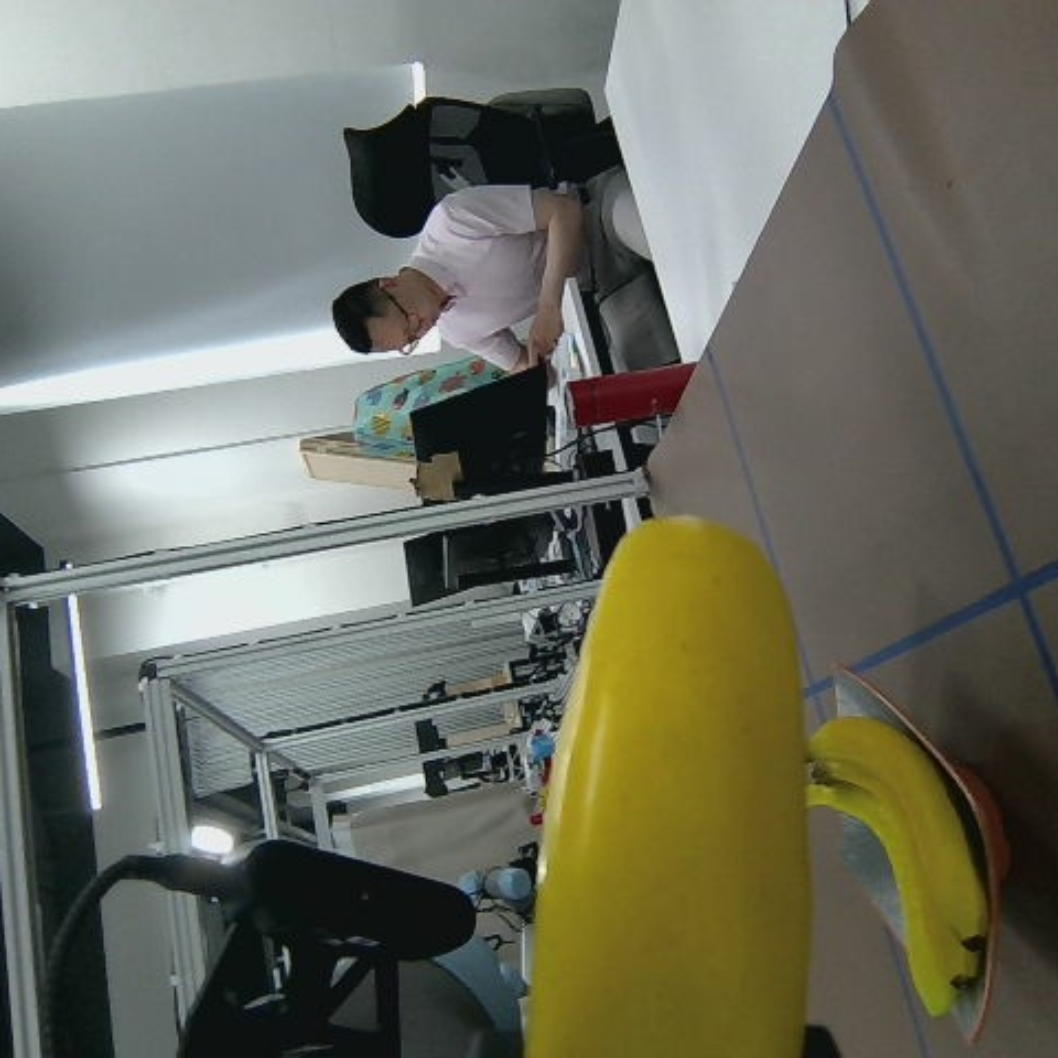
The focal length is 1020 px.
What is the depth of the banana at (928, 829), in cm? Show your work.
True size ≈ 15.6 cm
Edges: (832, 721), (987, 895)
Apparent size = sqrt((987 - 832)^2 + (895 - 721)^2) = 233 px
Distance from the camera = focal length * true size / apparent size = 1020 * 15.6 / 233 = 68.3 cm
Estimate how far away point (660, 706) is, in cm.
14.2
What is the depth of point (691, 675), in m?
0.145
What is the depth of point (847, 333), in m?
0.819
